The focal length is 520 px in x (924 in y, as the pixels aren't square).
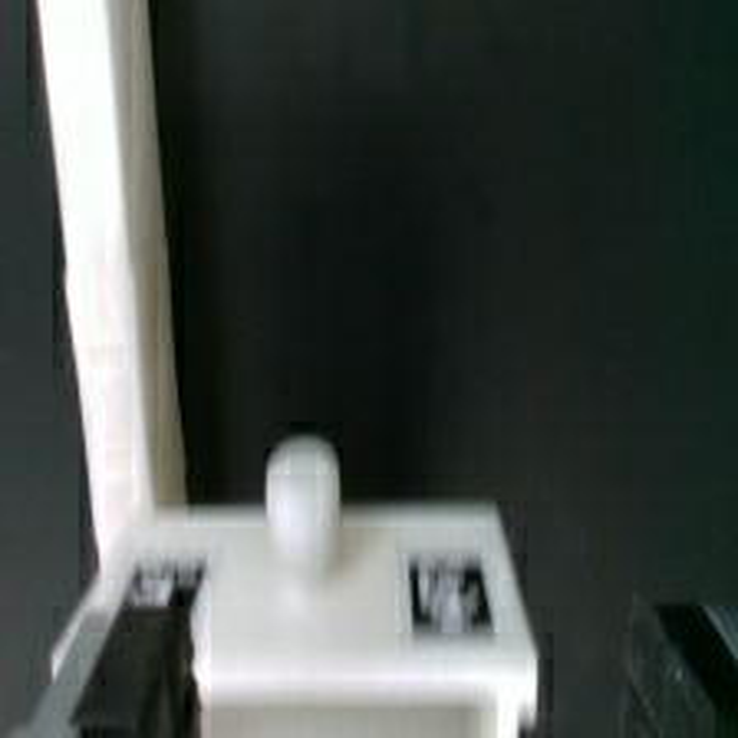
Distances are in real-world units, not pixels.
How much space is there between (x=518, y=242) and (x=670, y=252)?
56 millimetres

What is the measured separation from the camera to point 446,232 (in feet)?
0.634

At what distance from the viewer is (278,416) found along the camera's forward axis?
20.6 centimetres

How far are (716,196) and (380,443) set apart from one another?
0.134m

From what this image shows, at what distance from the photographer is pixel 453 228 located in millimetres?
193

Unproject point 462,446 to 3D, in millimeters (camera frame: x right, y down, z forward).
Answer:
(35, 19, 208)

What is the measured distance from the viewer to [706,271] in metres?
0.195

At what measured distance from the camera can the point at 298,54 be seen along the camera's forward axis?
0.183 m

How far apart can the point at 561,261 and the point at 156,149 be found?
149 millimetres

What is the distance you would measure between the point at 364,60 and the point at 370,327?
0.055 m

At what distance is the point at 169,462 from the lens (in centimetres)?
19.6

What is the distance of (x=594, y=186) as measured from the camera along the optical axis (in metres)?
0.190

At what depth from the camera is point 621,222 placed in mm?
192

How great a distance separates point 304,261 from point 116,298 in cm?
6.4

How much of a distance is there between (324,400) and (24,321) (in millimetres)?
115

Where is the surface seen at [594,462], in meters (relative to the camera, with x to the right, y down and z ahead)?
(0.088, 0.022, 0.209)

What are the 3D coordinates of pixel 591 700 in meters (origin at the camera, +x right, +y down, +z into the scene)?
(0.095, 0.083, 0.228)

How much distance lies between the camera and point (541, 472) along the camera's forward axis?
21.0cm
